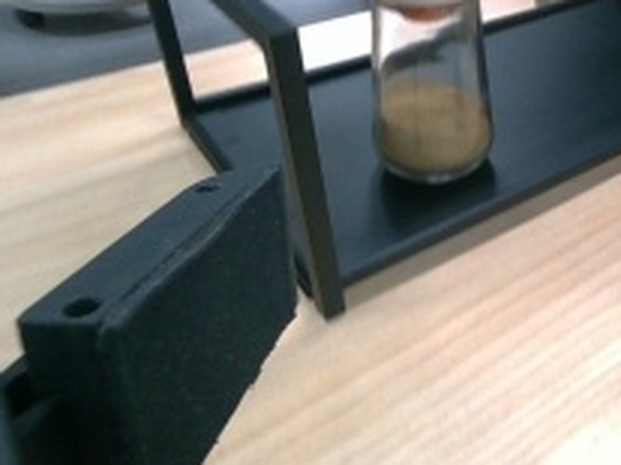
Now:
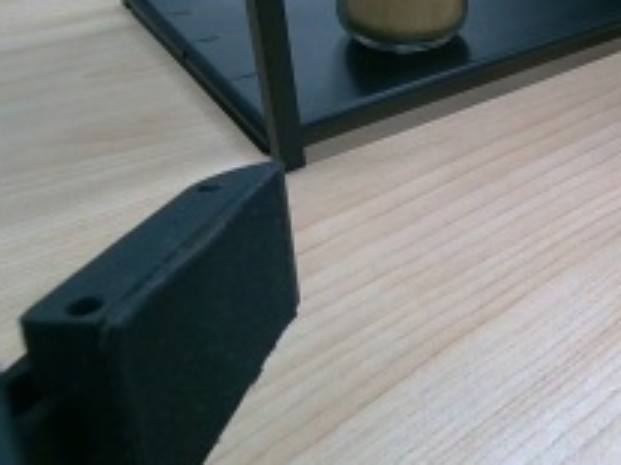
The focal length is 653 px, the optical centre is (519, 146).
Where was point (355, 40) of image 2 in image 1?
[389, 171]
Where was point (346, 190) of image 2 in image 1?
[382, 339]
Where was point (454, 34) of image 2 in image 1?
[483, 159]
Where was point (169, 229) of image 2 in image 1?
on the gripper
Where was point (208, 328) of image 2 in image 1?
on the gripper
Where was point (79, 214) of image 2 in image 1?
hidden
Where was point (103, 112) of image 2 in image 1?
hidden
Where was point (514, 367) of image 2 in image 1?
out of view
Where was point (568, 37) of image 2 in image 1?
[589, 157]
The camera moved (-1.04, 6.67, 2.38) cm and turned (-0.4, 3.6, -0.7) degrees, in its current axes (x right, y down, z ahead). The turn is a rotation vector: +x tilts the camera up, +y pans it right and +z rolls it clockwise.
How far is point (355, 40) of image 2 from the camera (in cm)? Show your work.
Match in image 1: (389, 171)
Lens distortion: small
With the camera's turn undone = (389, 171) rotated by (0.4, -3.6, 0.7) degrees = (346, 165)
Disparity in y = 165 - 40 = 125 px
Pixels from centre = 165 - 146 = 19 px
Depth = (focal length × move down - pixels from centre × move ahead) / disparity = (653 × 6.67 - 19 × 2.38) / 125 = (4355.51 - 45.22) / 125 = 4310.29 / 125 = 34.5 cm
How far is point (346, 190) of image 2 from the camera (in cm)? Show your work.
Match in image 1: (382, 339)
Lens distortion: small
With the camera's turn undone = (382, 339) rotated by (0.4, -3.6, 0.7) degrees = (336, 335)
Disparity in y = 335 - 190 = 145 px
Pixels from centre = 335 - 146 = 189 px
Depth = (focal length × move down - pixels from centre × move ahead) / disparity = (653 × 6.67 - 189 × 2.38) / 145 = (4355.51 - 449.82) / 145 = 3905.69 / 145 = 26.9 cm
